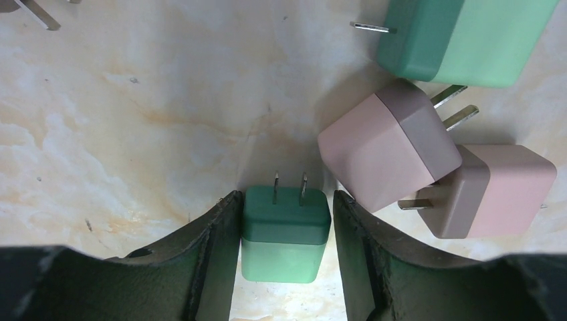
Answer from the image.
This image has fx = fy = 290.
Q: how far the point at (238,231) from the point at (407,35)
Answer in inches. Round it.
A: 4in
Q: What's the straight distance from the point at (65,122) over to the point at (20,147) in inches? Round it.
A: 1in
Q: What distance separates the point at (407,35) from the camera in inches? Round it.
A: 4in
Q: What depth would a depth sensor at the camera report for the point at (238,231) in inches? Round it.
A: 5in
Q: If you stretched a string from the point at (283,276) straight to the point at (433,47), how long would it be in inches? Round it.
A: 5in
